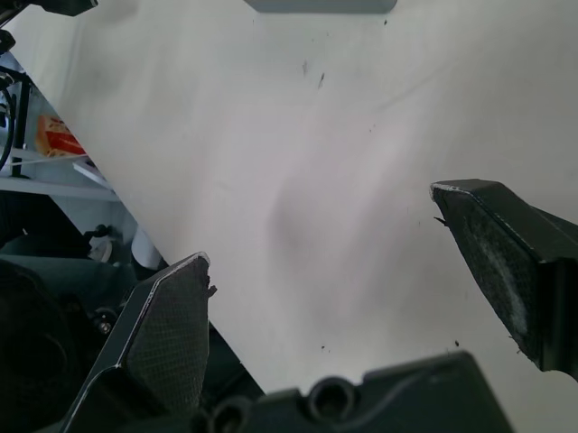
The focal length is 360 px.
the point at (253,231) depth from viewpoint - 0.157 m
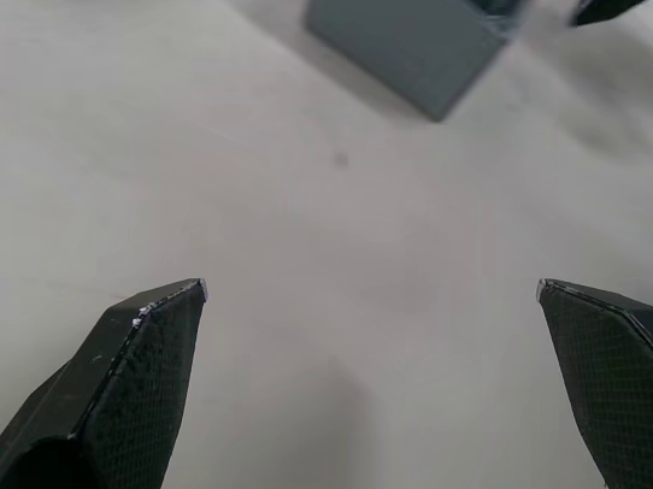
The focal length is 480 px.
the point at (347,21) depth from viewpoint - 0.185 m
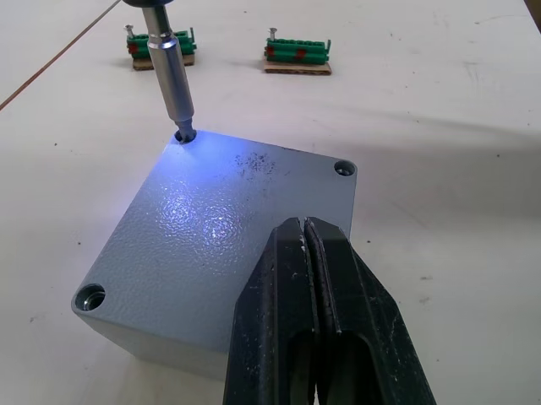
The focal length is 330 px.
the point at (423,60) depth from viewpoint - 0.265 m
